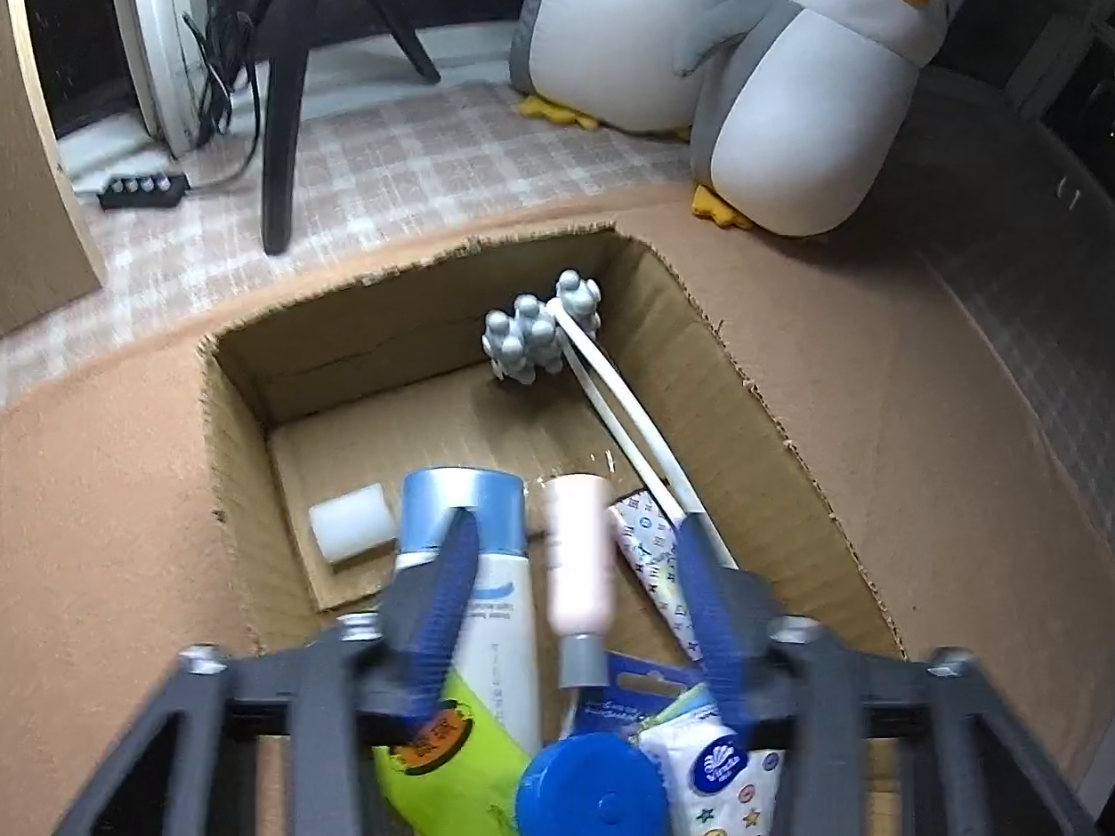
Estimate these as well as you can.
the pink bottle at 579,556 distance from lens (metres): 0.18
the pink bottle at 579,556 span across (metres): 0.02
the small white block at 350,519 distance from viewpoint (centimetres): 18
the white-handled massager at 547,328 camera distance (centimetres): 20
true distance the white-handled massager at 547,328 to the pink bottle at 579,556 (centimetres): 8
